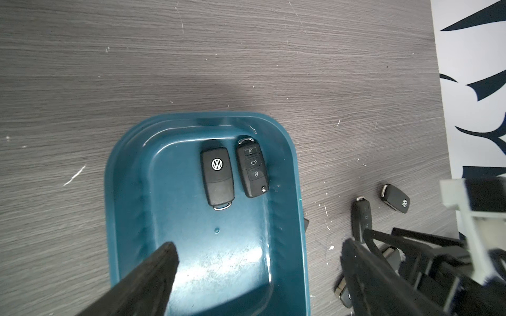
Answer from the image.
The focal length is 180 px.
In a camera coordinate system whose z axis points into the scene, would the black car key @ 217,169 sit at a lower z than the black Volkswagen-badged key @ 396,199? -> yes
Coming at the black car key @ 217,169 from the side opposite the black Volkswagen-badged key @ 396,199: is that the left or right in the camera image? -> left
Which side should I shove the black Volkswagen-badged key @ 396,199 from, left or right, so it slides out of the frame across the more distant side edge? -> right
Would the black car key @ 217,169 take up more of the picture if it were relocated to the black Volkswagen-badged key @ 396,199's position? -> no
